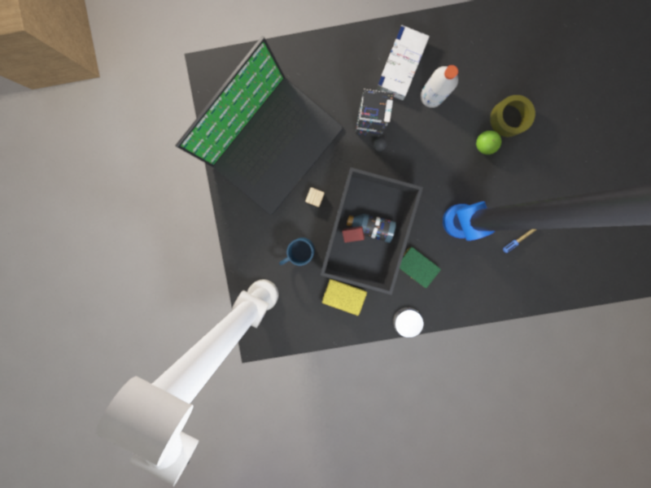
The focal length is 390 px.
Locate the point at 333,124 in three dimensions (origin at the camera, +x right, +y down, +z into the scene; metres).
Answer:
(0.023, -0.350, 1.143)

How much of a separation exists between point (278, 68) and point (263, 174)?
0.959ft

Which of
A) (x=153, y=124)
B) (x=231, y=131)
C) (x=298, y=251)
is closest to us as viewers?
(x=231, y=131)

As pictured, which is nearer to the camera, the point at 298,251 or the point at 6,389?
the point at 298,251

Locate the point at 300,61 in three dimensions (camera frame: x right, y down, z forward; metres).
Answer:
(-0.072, -0.533, 1.145)

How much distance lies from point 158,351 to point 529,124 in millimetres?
2047

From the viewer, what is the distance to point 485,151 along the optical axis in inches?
43.76

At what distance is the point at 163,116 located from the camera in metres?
2.078

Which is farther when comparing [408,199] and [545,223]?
[408,199]

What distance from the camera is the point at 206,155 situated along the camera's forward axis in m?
1.084

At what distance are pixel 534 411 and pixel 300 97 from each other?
2.064m

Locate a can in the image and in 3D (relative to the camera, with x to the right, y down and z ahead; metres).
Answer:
(408, 322), at (0.245, 0.230, 1.150)

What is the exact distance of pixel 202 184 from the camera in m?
2.096

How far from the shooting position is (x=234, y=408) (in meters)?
2.166

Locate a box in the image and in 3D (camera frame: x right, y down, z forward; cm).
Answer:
(403, 62), at (21.8, -51.1, 110.2)

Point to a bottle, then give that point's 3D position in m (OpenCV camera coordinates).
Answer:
[373,226], at (0.137, -0.049, 1.106)

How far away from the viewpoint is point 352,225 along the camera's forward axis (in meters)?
1.128

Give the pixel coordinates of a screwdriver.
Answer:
(516, 242)

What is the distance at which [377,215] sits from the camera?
3.823 feet

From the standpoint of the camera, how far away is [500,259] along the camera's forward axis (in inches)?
46.05

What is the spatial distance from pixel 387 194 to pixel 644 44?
0.847 metres
